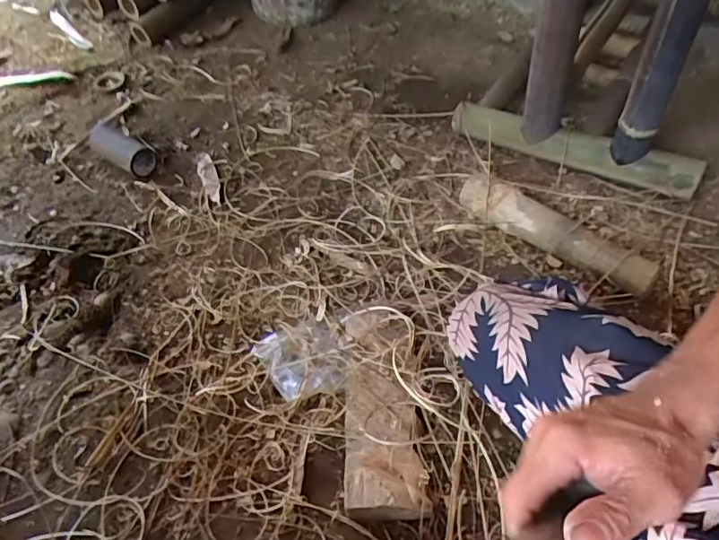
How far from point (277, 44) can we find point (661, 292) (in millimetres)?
1079

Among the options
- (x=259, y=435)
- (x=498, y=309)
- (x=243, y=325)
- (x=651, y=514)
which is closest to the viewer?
(x=651, y=514)

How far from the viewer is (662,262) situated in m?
0.91

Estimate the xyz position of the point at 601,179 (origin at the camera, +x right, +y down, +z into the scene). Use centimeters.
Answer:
(46.4, -17.3, 100.7)

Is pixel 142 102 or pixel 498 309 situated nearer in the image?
pixel 498 309

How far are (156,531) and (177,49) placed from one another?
1.18 m

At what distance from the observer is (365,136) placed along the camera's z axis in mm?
1178

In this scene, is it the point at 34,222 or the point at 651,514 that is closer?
the point at 651,514

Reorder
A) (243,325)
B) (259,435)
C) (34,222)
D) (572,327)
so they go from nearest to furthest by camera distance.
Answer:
(572,327) → (259,435) → (243,325) → (34,222)

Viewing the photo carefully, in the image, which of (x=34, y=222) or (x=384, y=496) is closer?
(x=384, y=496)

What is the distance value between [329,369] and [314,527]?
215mm

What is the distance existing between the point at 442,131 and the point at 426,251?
0.36m

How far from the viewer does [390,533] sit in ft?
2.12

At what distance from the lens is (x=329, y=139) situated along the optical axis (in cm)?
117.3

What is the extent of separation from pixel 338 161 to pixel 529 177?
402 mm

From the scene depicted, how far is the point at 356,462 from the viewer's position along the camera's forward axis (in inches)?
27.01

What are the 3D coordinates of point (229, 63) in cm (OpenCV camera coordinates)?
(-33.8, -53.6, 135.9)

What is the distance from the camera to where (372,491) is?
2.074 ft

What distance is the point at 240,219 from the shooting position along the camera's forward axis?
1028 mm

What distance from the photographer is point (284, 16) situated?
137.9cm

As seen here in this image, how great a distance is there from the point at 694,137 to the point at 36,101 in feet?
5.09

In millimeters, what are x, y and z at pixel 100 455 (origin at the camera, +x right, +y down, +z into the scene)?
(-364, 261, 739)

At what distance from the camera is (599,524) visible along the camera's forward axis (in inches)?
9.42
